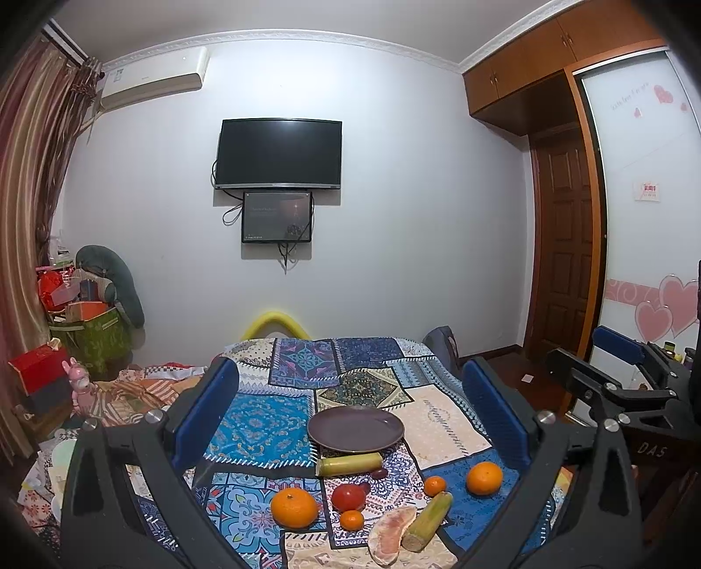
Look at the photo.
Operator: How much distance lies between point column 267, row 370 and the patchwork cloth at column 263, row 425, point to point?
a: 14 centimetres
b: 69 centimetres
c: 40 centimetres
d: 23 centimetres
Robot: d
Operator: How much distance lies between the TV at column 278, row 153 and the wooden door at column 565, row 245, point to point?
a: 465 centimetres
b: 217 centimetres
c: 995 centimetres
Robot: b
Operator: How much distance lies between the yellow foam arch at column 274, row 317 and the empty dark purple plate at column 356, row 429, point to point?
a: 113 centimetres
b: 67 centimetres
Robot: a
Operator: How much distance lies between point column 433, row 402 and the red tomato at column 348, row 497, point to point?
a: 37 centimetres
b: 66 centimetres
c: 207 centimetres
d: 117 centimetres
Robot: a
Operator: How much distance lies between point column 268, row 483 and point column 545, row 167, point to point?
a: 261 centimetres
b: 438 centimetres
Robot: a
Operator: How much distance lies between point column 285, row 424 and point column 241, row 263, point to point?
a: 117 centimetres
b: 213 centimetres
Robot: a
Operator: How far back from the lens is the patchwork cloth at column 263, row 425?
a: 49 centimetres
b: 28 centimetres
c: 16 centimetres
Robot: a
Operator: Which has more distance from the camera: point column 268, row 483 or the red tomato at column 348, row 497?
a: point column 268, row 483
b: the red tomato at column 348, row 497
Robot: a
